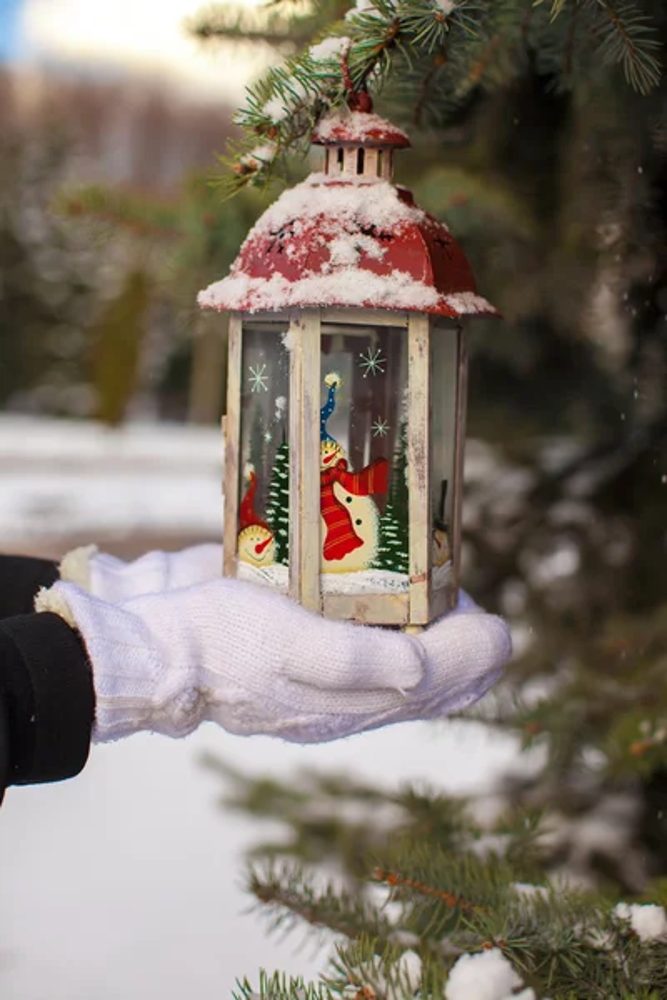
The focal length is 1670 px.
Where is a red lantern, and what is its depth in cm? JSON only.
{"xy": [346, 387], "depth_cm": 92.1}
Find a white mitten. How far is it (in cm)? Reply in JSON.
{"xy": [272, 662], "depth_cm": 83.3}
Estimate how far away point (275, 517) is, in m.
0.910
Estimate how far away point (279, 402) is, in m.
0.914
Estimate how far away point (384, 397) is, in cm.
92.1
